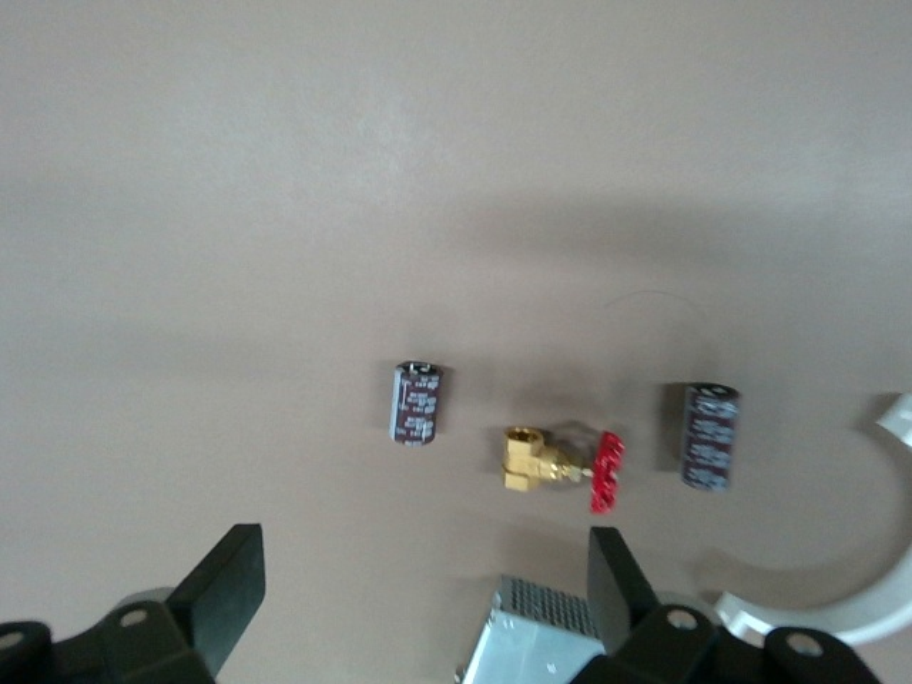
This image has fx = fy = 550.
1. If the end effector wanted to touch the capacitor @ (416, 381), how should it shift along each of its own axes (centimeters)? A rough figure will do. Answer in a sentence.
Head 2 centimeters left, 3 centimeters up and 17 centimeters forward.
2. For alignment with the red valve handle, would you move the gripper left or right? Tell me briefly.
Going by the photo, right.
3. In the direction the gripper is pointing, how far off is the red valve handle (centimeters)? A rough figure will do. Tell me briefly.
16 centimeters forward.
